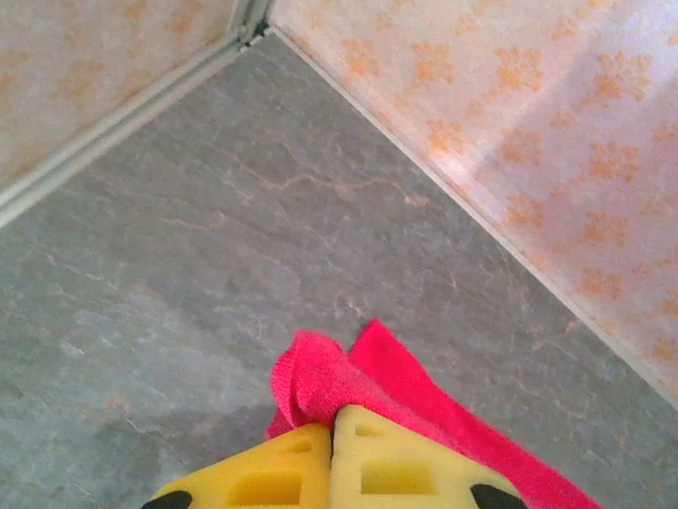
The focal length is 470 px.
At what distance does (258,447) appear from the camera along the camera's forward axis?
0.248 ft

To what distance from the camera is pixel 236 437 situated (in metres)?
0.405

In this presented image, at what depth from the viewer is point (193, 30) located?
53.0cm

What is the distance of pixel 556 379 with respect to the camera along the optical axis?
581 millimetres

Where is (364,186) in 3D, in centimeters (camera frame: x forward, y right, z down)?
(55.7, 3.0, -8.0)

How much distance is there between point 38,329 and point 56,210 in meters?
0.107

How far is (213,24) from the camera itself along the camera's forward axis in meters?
0.555

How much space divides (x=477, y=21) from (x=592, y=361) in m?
0.446

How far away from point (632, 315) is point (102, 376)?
63.8cm

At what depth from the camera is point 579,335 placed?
623mm

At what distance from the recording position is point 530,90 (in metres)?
0.494

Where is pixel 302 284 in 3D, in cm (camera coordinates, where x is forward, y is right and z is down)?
(48.1, -3.7, 3.1)

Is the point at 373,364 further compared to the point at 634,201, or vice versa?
the point at 634,201

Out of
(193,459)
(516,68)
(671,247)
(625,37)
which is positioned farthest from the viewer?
(671,247)

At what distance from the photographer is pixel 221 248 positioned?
1.500ft

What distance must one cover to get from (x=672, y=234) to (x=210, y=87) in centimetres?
53.6

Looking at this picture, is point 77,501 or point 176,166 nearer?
point 77,501

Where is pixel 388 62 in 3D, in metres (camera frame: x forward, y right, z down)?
(0.559, 0.058, -0.229)

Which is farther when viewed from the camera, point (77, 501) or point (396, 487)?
point (77, 501)

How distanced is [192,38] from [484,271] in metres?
0.448

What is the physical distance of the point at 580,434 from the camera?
0.567m

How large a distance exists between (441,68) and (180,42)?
29.6cm

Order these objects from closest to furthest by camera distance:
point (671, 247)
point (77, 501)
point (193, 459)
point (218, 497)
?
point (218, 497) → point (77, 501) → point (193, 459) → point (671, 247)
